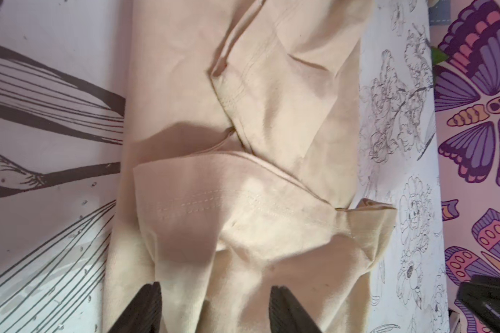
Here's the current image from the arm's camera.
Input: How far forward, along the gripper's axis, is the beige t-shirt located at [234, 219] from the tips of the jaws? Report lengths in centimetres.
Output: about 4.6 cm
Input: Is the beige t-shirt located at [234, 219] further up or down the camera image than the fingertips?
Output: up
